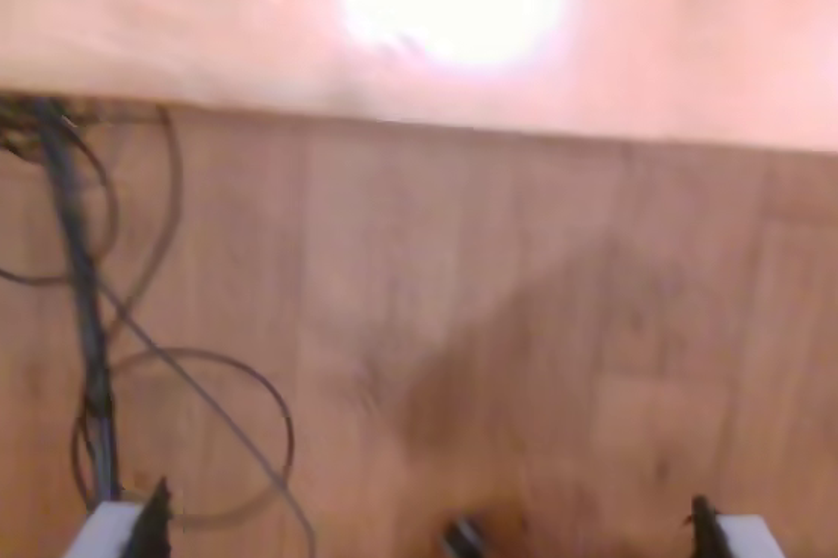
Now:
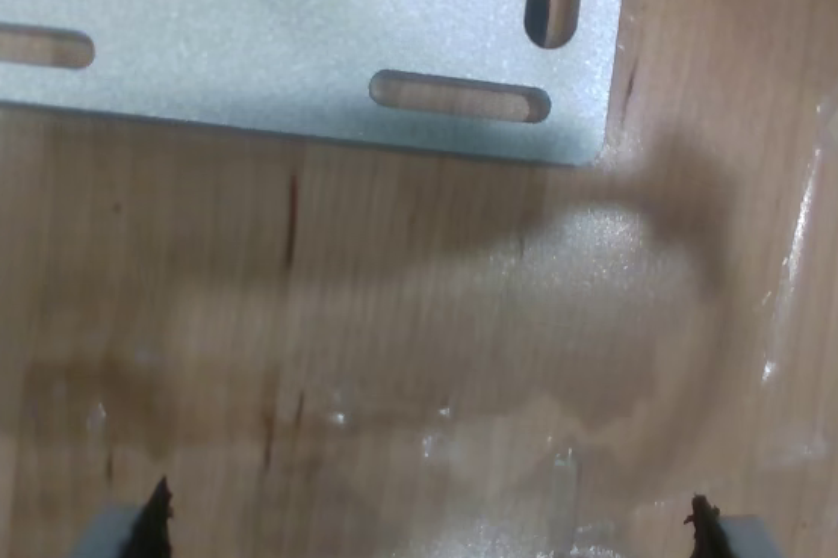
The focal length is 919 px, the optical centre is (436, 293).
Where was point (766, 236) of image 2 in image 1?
out of view
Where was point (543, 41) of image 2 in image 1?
out of view
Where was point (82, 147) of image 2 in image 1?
out of view
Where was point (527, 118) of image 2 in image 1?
out of view
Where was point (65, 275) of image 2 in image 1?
out of view
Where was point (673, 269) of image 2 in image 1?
out of view
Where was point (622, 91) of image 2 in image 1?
out of view
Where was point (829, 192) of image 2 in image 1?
out of view
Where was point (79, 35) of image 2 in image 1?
out of view
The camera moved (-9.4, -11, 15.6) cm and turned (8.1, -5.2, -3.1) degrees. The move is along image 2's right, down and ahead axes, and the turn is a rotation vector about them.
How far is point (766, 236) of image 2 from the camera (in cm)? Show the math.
Same point in image 1: out of view, so can't triangulate
Depth by eye ≈ 17.1 cm
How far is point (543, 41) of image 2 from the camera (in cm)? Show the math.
Same point in image 1: out of view, so can't triangulate
Depth by eye ≈ 15.9 cm
